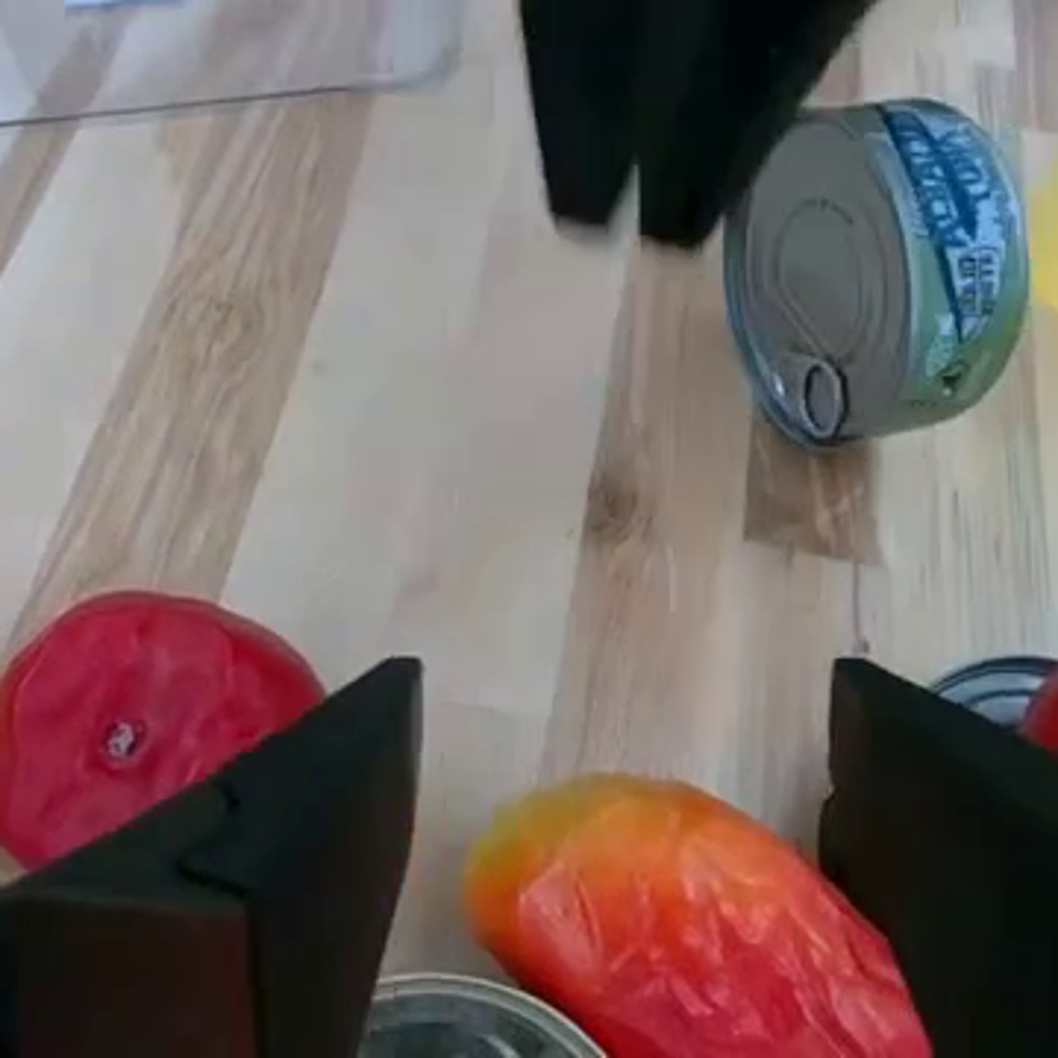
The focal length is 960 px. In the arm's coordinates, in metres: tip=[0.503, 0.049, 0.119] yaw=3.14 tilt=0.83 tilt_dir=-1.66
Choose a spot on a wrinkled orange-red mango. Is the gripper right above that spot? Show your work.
Wrinkled orange-red mango: pixel (680, 918)
Where the gripper would land: (552, 826)
Gap right in the picture ≈ 0.023 m
Gap up in the picture ≈ -0.017 m
Picture right, in the arm's axes = (cos(yaw), sin(yaw)) = (cos(3.14), sin(3.14)) = (-1.000, 0.002)
Picture up, in the arm's axes = (-sin(yaw), cos(yaw)) = (-0.002, -1.000)
Move = gap right × picture right + gap up × picture up = 0.023 × (-1.000, 0.002) + (-0.017) × (-0.002, -1.000) = (-0.023, 0.017) m
Goal = tip + move = (0.503, 0.049) + (-0.023, 0.017) = (0.480, 0.066) m
Distance to move = √((-0.023)² + 0.017²) = 0.029 m
Lined up (within 0.02 m)? 0.029 ≥ 0.02, so no
